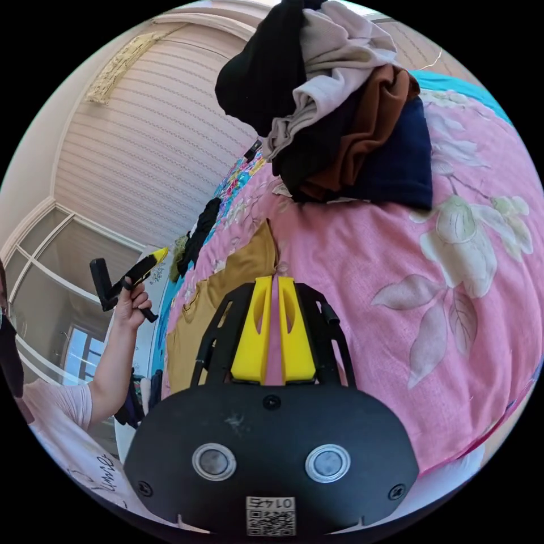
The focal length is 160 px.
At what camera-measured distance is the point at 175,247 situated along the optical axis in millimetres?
1227

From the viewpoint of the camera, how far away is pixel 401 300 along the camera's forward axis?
9.7 centimetres

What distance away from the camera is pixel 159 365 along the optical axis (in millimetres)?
821

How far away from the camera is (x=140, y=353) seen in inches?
36.84

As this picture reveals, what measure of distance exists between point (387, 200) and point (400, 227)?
3.3cm

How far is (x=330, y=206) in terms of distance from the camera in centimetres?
19.0

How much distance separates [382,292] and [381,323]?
0.085 feet

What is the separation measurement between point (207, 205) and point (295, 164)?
0.97 m

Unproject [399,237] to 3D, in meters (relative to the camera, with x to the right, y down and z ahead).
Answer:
(0.111, -0.036, 0.110)

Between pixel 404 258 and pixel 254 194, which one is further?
pixel 254 194

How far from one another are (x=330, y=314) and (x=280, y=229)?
19.7 centimetres

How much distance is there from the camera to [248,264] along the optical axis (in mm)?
283

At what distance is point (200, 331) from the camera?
15.80 inches

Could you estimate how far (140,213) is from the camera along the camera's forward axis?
1.34 m

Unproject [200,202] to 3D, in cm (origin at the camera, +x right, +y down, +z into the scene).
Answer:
(-77.5, -81.8, 148.7)

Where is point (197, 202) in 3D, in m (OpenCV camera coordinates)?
(-0.804, -0.818, 1.478)

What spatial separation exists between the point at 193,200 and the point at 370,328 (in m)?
1.85

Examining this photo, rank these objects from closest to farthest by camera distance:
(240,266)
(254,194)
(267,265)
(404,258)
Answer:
(404,258) < (267,265) < (240,266) < (254,194)

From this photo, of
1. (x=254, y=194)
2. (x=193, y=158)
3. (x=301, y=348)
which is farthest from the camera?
(x=193, y=158)

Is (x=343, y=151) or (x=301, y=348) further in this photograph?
(x=343, y=151)

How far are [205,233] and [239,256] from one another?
24.64 inches

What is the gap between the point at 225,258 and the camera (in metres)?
0.43
